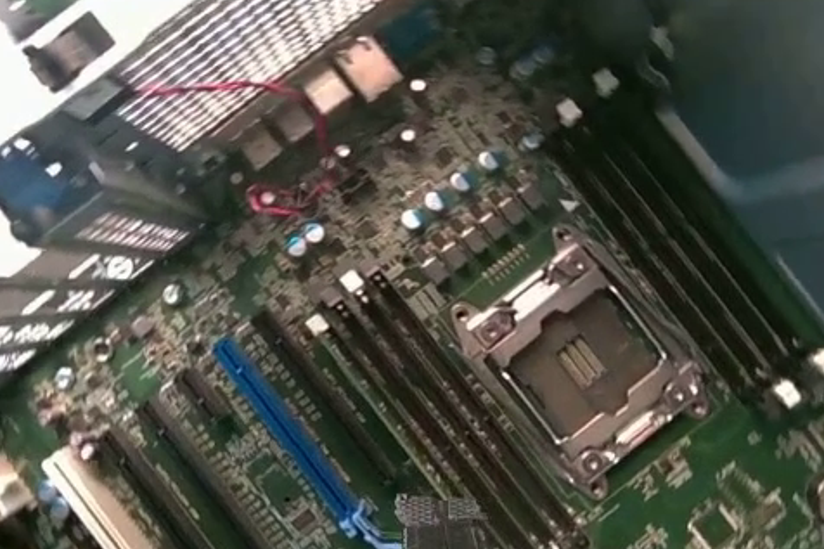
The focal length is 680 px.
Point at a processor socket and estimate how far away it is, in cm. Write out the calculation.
Location: (591, 364)
Opposite edges: (523, 282), (647, 438)
Apparent span = √((647 - 523)² + (438 - 282)²) = 199 px
Actual span ≈ 8.4 cm
Depth = focal length · actual span / apparent span = 680 · 8.4 / 199 = 28.7 cm
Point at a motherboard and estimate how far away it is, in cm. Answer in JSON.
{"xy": [506, 310], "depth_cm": 29.0}
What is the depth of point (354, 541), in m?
0.29
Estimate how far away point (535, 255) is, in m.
0.30
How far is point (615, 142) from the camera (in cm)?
29.8
